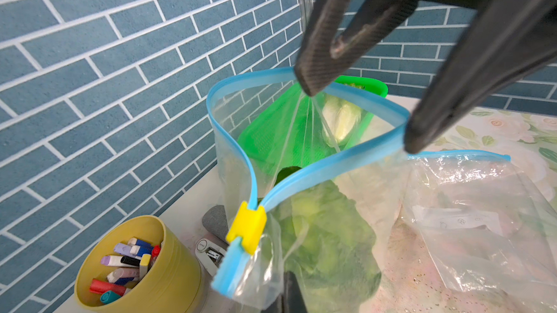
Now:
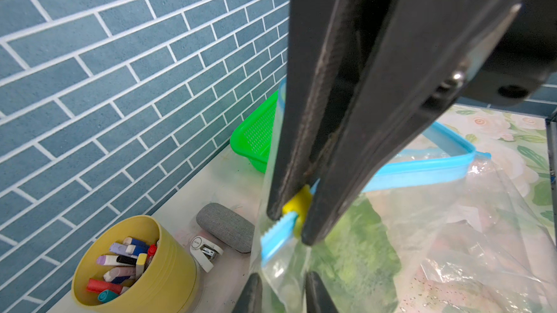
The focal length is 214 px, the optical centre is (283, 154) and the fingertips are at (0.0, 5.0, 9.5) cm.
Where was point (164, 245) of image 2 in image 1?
[168, 247]
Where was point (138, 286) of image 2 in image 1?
[141, 288]
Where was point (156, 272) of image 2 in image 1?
[159, 274]
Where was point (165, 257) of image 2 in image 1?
[168, 259]
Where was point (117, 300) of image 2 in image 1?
[119, 301]
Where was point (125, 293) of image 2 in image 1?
[127, 295]
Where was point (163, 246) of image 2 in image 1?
[167, 247]
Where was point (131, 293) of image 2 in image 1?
[133, 295]
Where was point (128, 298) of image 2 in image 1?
[130, 300]
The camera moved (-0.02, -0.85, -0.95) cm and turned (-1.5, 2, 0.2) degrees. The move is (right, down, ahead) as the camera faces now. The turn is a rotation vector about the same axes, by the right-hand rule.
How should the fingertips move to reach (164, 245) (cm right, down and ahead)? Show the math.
Same point in image 1: (168, 247)
Lens distortion: small
Corrected for the turn = (168, 247) rotated by (1.5, -2, -0.2) degrees = (160, 243)
Disparity in x = 160 - 164 = -4 px, too small to triangulate
Estimated depth: about 29.3 cm
Right of the camera: about -16.3 cm
Down from the camera: about 11.7 cm
Offset = (right, down, depth) - fingertips = (-16.3, 11.7, 29.3) - (0.0, 5.0, 9.5) = (-16.3, 6.7, 19.8) cm
Between the fingers? no
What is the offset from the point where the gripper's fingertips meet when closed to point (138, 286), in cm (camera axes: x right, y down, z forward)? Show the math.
Same point in image 1: (141, 288)
Lens distortion: small
Corrected for the turn = (141, 288) rotated by (1.5, -2, -0.2) degrees = (133, 284)
Disparity in x = 133 - 138 = -5 px, too small to triangulate
Estimated depth: about 25.8 cm
Right of the camera: about -17.5 cm
Down from the camera: about 14.9 cm
Offset = (right, down, depth) - fingertips = (-17.5, 14.9, 25.8) - (0.0, 5.0, 9.5) = (-17.5, 9.9, 16.3) cm
Between the fingers? no
